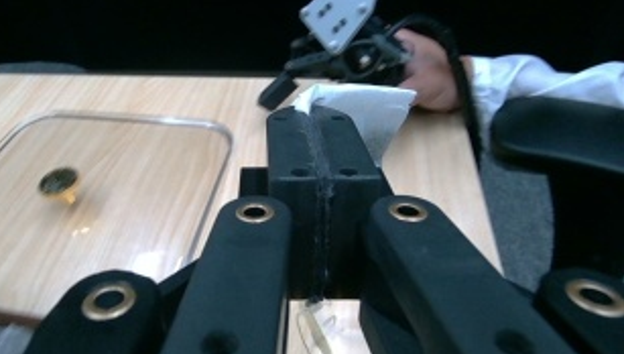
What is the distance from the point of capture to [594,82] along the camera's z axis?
16.42 inches

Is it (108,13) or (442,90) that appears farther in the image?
(108,13)

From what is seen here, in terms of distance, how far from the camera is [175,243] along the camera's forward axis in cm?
35.1

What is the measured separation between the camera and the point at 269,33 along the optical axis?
3.208 ft

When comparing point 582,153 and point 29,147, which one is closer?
point 582,153

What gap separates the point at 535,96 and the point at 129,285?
44.1cm

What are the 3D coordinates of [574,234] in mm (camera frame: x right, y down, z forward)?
(247, 54, 440)

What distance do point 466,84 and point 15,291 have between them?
413mm

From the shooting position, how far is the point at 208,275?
62 mm

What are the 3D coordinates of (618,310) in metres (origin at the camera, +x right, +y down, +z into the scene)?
(0.040, 0.017, 0.061)

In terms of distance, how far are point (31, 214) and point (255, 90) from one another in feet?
0.84

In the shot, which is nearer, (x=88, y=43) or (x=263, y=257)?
(x=263, y=257)

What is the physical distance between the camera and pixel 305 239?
0.09m

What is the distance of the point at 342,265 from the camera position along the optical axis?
0.306 ft

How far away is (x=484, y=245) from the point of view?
0.35 meters

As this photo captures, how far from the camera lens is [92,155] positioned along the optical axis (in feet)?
1.39

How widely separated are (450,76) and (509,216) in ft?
2.94
